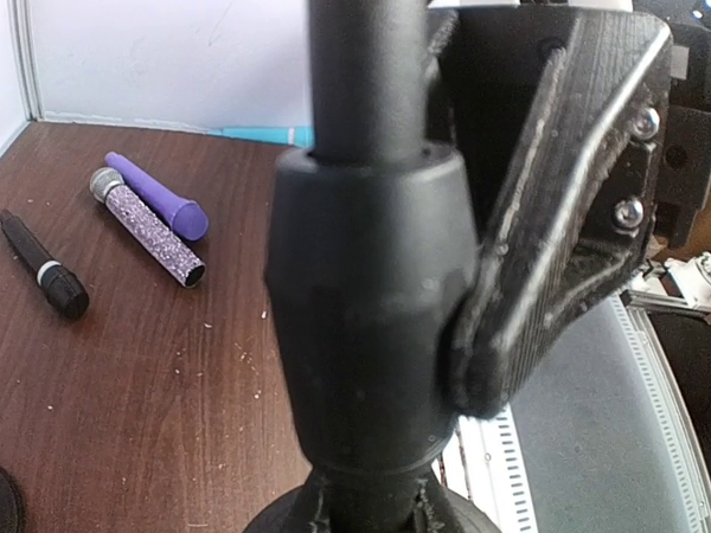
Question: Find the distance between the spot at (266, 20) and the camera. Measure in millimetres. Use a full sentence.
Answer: Seen from the camera, the spot at (266, 20) lies at a depth of 582 mm.

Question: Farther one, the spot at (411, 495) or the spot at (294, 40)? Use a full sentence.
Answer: Looking at the spot at (411, 495) and the spot at (294, 40), the one further back is the spot at (294, 40).

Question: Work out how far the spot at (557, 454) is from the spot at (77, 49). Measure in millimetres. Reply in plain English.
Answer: Straight-line distance, the spot at (557, 454) to the spot at (77, 49): 1025 mm.

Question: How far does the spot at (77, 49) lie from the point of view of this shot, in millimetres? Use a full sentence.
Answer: From the viewpoint of this photo, the spot at (77, 49) is 548 mm away.

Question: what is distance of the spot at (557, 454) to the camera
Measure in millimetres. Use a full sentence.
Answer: The photo places the spot at (557, 454) at a depth of 437 mm.

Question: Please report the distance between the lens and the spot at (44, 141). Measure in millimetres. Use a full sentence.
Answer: Relative to the camera, the spot at (44, 141) sits at a depth of 548 mm.

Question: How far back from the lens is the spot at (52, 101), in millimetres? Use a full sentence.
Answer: The photo places the spot at (52, 101) at a depth of 611 mm.

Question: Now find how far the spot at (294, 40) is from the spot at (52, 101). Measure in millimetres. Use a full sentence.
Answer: The straight-line distance between the spot at (52, 101) and the spot at (294, 40) is 515 mm.

